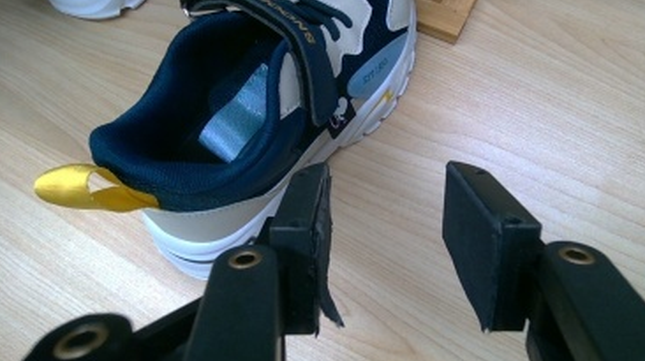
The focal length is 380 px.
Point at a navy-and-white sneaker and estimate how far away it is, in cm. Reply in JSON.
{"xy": [279, 81], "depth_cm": 15.8}
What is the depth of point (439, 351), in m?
0.203
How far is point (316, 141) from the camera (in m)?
0.192
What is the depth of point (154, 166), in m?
0.138
